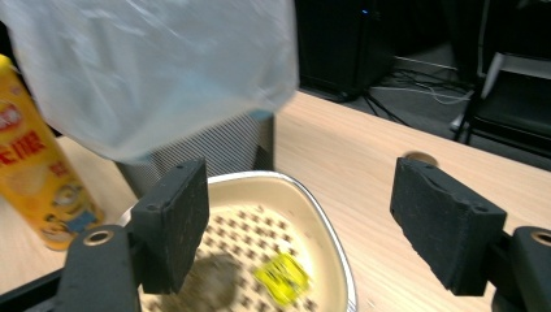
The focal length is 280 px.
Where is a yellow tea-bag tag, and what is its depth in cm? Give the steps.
Location: (282, 276)
Opposite edges: (270, 261), (298, 296)
Apparent size = sqrt((298 - 270)**2 + (296 - 261)**2) = 45 px
Physical size ~ 2.8 cm
Distance = focal length * physical size / apparent size = 280 * 2.8 / 45 = 17.4 cm
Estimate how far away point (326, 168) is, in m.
0.426
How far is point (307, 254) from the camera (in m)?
0.196
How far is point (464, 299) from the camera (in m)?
0.265
